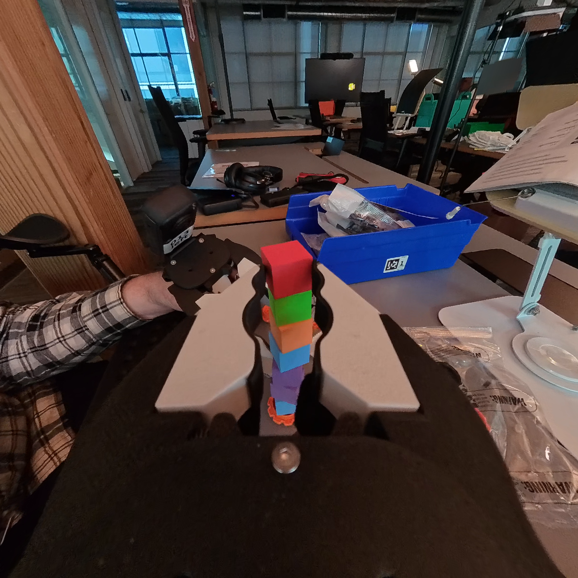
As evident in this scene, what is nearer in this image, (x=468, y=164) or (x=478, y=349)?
(x=478, y=349)

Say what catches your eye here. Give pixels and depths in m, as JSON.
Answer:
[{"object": "orange gear", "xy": [280, 417], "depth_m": 0.241}, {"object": "red top cube", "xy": [286, 265], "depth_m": 0.138}, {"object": "blue bin", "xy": [391, 250], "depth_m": 0.394}]

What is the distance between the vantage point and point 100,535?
0.130ft

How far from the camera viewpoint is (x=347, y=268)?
0.398m

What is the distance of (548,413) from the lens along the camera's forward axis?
24.6cm

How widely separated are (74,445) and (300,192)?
69.4cm

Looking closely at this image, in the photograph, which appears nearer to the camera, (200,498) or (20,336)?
(200,498)

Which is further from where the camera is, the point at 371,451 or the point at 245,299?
the point at 245,299

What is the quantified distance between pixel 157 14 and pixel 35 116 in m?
6.398

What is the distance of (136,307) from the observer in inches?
12.08

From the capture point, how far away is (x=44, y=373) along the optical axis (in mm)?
328

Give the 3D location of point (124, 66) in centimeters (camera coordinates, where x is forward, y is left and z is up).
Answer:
(399.0, 271.2, 366.7)

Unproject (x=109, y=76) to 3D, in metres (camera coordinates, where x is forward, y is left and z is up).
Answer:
(3.533, 2.616, 3.103)

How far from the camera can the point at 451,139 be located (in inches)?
78.30

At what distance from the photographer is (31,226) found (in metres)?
0.435

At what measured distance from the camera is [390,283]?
429 mm

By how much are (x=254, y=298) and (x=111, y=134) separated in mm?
4573

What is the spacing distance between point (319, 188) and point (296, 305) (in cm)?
61.6
